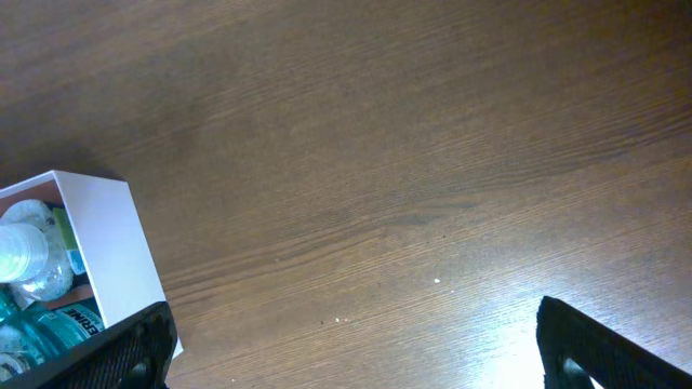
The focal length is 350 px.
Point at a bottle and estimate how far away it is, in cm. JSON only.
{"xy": [37, 269], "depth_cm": 25.7}
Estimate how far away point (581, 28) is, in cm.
37.0
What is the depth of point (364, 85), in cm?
37.4
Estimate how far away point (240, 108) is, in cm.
37.7
